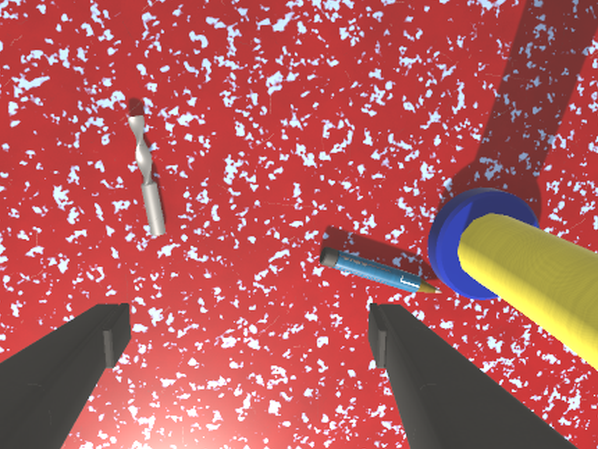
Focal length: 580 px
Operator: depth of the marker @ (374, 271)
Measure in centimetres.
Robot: 45.4
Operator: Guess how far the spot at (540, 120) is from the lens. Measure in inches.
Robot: 18.4
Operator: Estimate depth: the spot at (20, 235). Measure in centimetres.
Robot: 41.3
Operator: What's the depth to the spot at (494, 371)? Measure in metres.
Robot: 0.512
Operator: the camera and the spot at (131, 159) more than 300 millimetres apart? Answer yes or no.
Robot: yes
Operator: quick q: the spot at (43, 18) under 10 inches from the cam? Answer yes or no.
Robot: no
